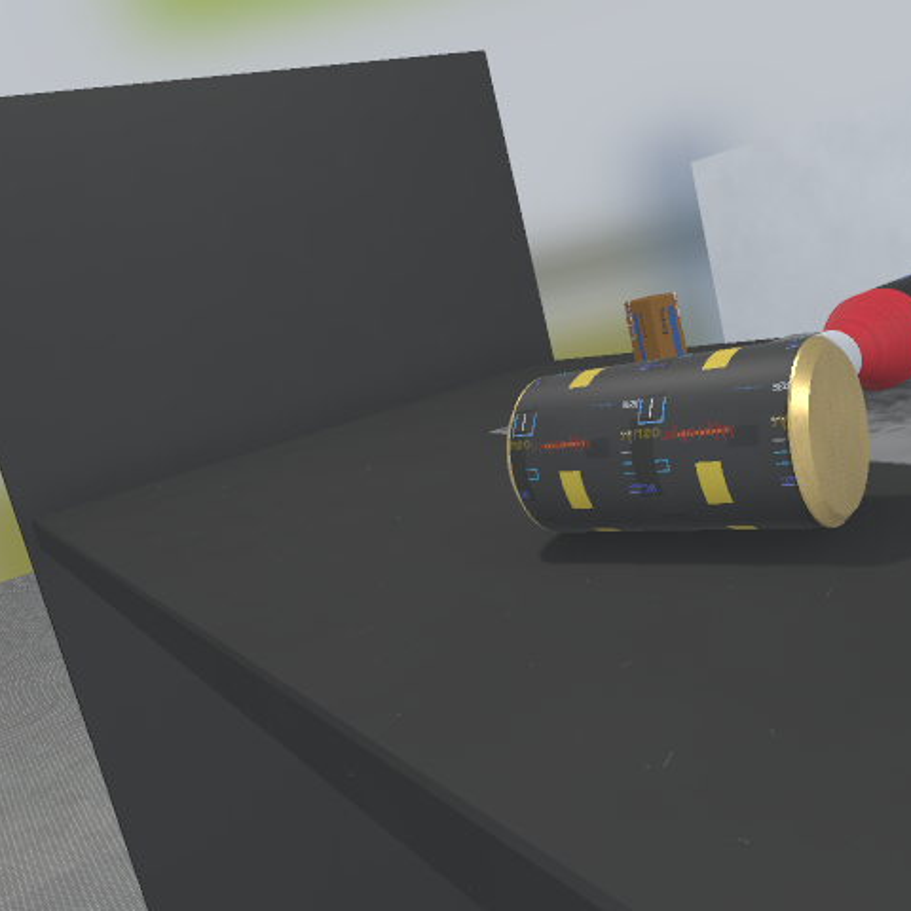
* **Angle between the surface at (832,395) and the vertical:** 0 degrees
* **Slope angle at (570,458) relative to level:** 80 degrees
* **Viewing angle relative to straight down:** 80 degrees
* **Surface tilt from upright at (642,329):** 0 degrees
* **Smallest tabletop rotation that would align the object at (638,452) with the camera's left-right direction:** 40 degrees
